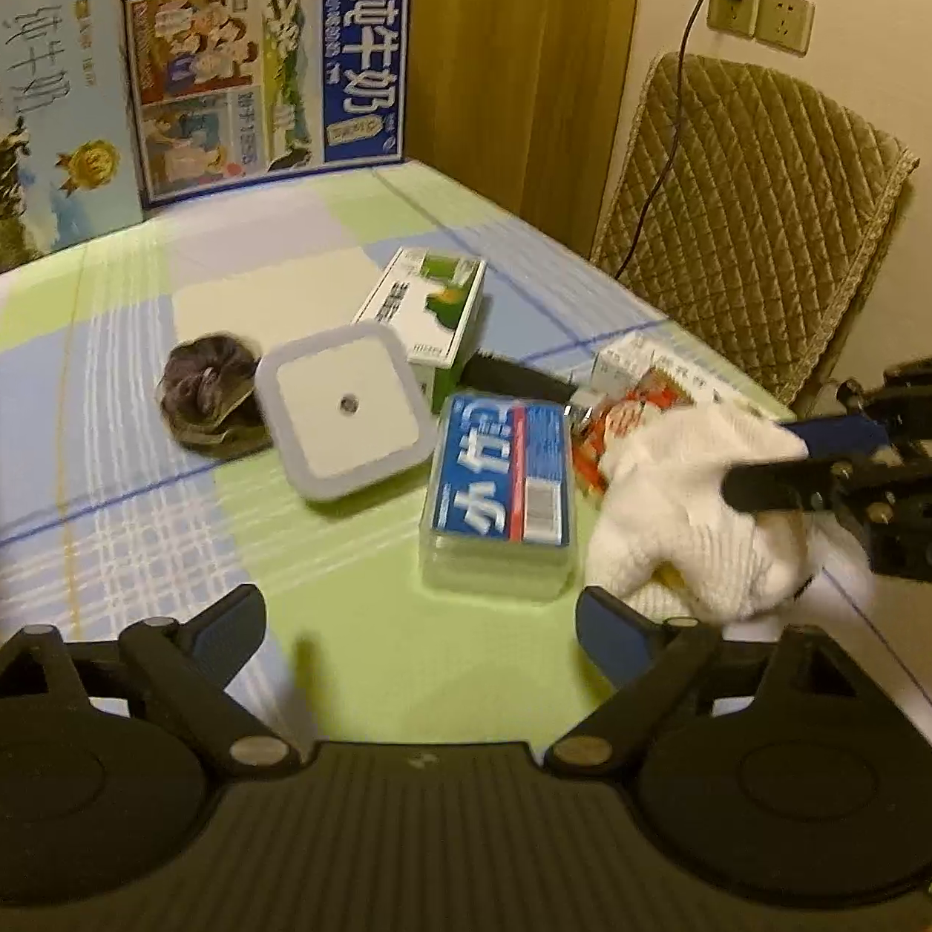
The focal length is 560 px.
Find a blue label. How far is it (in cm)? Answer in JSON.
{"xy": [500, 484], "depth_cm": 20.0}
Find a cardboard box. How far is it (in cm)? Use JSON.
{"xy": [430, 294], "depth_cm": 29.2}
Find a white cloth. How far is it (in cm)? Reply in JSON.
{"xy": [665, 511], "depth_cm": 17.3}
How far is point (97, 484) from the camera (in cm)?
22.9
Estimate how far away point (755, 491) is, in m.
0.16
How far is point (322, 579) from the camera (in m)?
0.20
